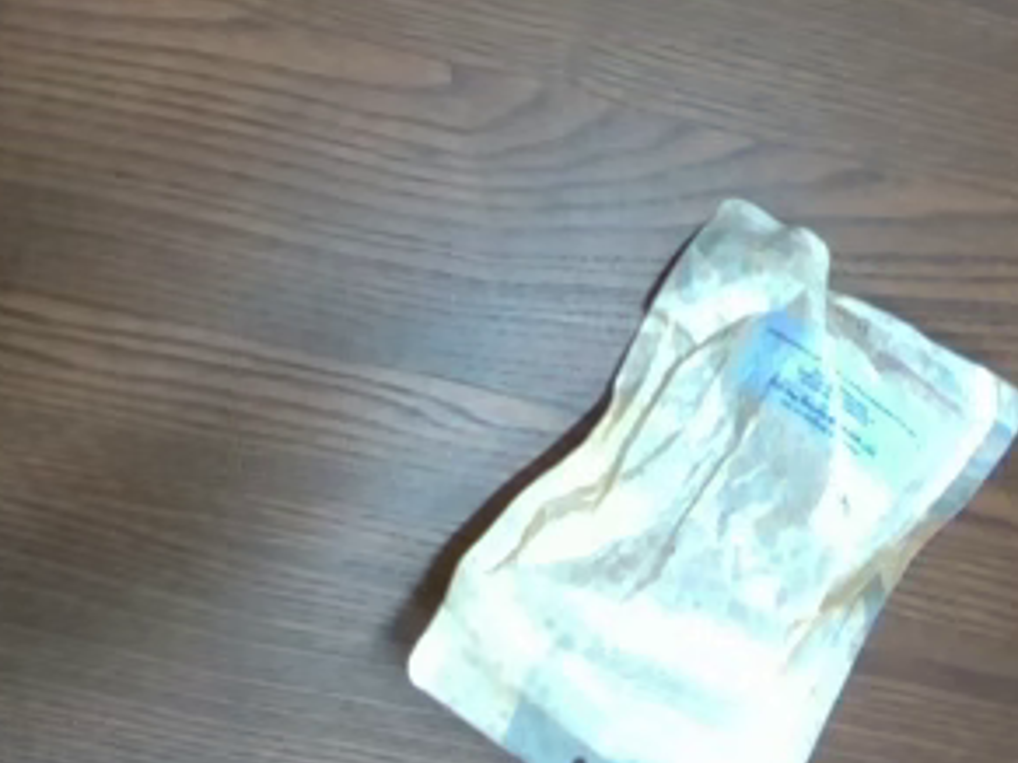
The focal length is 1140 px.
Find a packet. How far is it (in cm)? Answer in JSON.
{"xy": [666, 600], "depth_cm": 41.4}
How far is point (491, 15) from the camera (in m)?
0.462
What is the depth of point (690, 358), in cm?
44.1
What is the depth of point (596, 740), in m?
0.408
